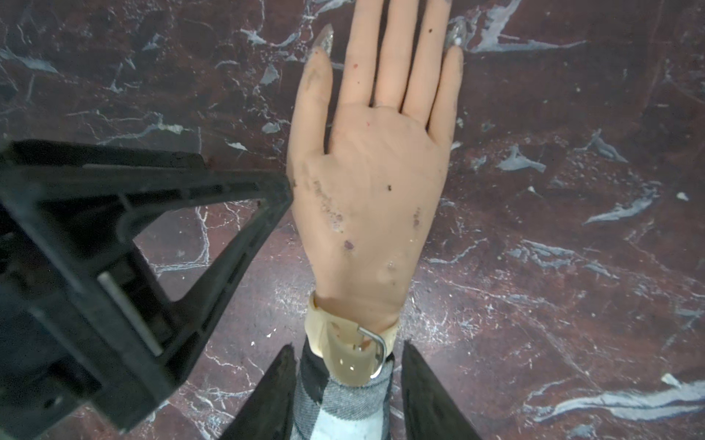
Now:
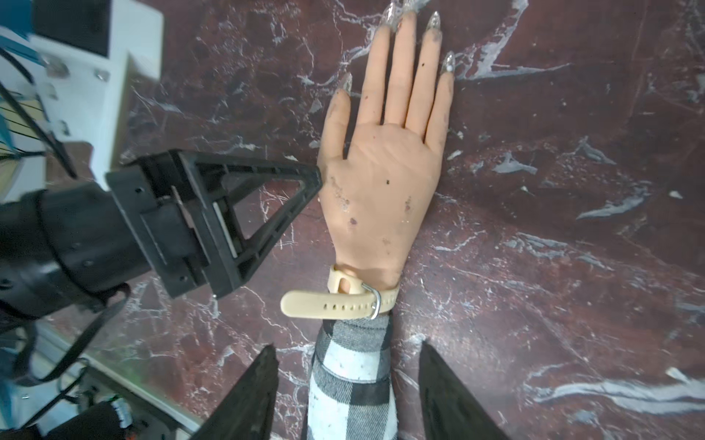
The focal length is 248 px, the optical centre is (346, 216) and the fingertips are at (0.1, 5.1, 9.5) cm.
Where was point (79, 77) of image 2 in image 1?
out of view
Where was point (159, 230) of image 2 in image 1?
out of view
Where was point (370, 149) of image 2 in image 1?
[364, 140]
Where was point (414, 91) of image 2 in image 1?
[417, 65]
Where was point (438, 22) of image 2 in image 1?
out of view
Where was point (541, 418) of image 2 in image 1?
[540, 438]
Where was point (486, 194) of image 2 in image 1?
[489, 195]
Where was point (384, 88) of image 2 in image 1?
[377, 57]
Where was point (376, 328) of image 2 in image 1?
[380, 382]
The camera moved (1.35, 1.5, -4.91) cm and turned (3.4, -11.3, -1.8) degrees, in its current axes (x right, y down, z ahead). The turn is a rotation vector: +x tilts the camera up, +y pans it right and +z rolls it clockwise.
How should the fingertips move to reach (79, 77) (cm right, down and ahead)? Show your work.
In image 1: out of view, so can't triangulate
Depth by eye ≈ 12.4 cm
Right of the camera ≈ -13.4 cm
Down from the camera ≈ -6.5 cm
Offset = (right, down, depth) - fingertips = (-13.4, -6.5, 12.4) - (0.1, 5.1, 9.5) = (-13.5, -11.6, 2.9) cm
Between the fingers? no
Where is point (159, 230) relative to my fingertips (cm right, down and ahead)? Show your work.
In image 1: out of view, so can't triangulate
Depth by eye ≈ 11.8 cm
Right of the camera = (x - centre x) * depth / focal length = (159 - 346) * 11.8 / 248 = -8.9 cm
Down from the camera = (y - centre y) * depth / focal length = (230 - 216) * 11.8 / 248 = 0.7 cm
Offset = (right, down, depth) - fingertips = (-8.9, 0.7, 11.8) - (0.1, 5.1, 9.5) = (-9.0, -4.4, 2.3) cm
Between the fingers? no
